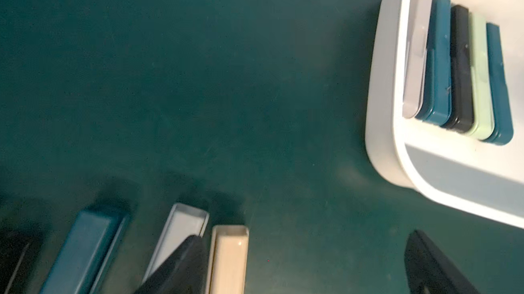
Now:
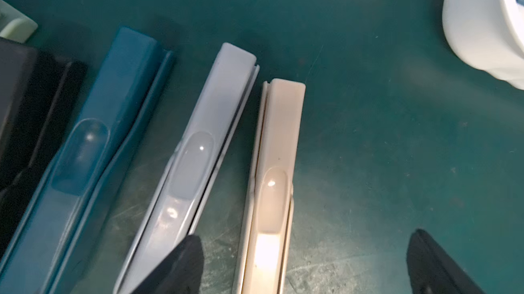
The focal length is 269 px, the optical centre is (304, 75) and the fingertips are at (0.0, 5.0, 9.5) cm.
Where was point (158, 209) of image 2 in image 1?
out of view
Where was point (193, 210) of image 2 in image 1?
out of view
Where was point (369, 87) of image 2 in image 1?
[309, 211]
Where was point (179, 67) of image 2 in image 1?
[134, 222]
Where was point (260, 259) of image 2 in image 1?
out of view
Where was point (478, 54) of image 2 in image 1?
[394, 178]
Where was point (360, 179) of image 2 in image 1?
out of view
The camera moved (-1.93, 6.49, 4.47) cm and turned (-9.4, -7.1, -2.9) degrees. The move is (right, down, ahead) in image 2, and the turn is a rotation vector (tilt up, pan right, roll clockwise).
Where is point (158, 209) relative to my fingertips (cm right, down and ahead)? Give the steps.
Same point in image 1: out of view, so can't triangulate
Depth ≈ 13.9 cm
Right of the camera ≈ -7.6 cm
Down from the camera ≈ 6.5 cm
From the fingertips = (right, down, depth) - fingertips = (-7.6, 6.5, 13.9) - (0.0, 5.0, 9.5) = (-7.6, 1.5, 4.4) cm
Would the fingertips close on that exact spot? no
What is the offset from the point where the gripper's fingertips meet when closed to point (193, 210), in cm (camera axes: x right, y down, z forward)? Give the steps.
Same point in image 1: out of view, so can't triangulate
Depth ≈ 14.4 cm
Right of the camera ≈ -5.9 cm
Down from the camera ≈ 6.8 cm
From the fingertips = (right, down, depth) - fingertips = (-5.9, 6.8, 14.4) - (0.0, 5.0, 9.5) = (-5.9, 1.8, 4.9) cm
Would the fingertips close on that exact spot? no
